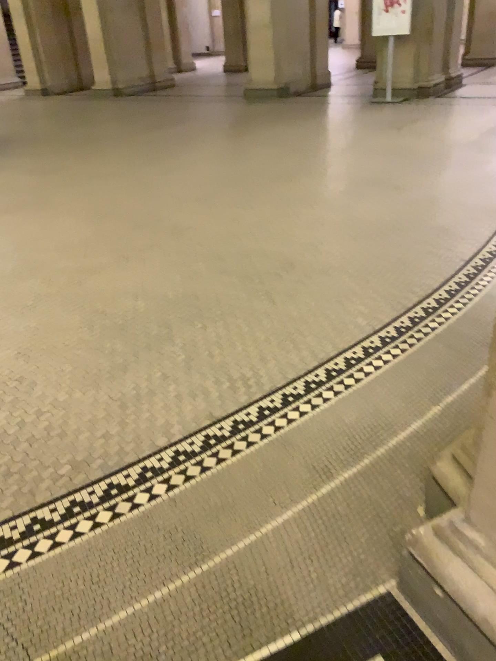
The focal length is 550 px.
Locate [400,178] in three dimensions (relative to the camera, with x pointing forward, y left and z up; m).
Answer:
(4.79, -1.34, 1.27)

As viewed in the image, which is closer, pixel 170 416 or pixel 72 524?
pixel 72 524

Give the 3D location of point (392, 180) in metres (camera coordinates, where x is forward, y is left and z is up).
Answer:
(4.74, -1.26, 1.24)

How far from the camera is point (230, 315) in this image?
2.80 meters

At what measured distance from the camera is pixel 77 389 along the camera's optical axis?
7.58 ft

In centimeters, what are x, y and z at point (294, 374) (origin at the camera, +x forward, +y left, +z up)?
(228, -20, -21)

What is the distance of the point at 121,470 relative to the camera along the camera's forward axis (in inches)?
73.3

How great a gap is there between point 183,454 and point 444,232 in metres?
2.51

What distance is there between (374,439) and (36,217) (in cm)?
369

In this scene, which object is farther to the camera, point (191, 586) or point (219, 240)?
point (219, 240)

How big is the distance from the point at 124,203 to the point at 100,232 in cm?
69

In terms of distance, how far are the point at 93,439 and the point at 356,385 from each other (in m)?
1.04

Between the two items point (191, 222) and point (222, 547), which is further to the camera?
point (191, 222)

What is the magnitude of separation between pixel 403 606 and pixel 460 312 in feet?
5.36

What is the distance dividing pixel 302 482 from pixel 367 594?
16.6 inches

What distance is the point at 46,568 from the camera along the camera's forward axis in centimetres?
153

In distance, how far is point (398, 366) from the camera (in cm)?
229

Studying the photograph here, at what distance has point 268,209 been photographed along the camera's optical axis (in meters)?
4.32

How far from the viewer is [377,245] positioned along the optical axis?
3.50 m

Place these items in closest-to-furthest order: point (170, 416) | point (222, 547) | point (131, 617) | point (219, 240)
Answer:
point (131, 617)
point (222, 547)
point (170, 416)
point (219, 240)

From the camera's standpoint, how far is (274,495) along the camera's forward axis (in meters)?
1.71

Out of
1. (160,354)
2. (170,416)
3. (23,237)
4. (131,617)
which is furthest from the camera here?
(23,237)

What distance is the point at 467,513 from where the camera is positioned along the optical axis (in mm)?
1285
